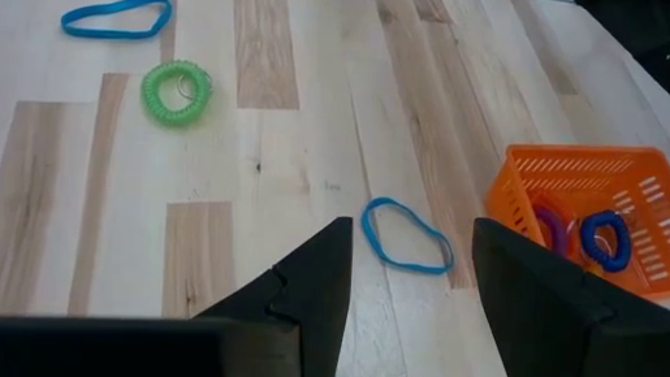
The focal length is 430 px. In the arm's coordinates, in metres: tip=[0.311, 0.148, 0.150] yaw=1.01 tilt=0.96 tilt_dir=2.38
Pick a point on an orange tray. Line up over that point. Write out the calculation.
Orange tray: pixel (600, 178)
Spot straight below the gripper: (312, 346)
Gap right in the image: about 0.225 m
Gap up in the image: about 0.136 m
Image right, in the arm's axes = (cos(yaw), sin(yaw)) = (cos(1.01), sin(1.01)) = (0.532, 0.847)
Image up, in the arm's axes = (-sin(yaw), cos(yaw)) = (-0.847, 0.532)
Move = gap right * image right + gap up * image up = 0.225 * (0.532, 0.847) + 0.136 * (-0.847, 0.532) = (0.005, 0.263) m
New position = tip + move = (0.311, 0.148) + (0.005, 0.263) = (0.316, 0.411) m
Length of the move = sqrt(0.005^2 + 0.263^2) = 0.263 m
Lined up before moving (within 0.02 m)? 0.263 >= 0.02, so no
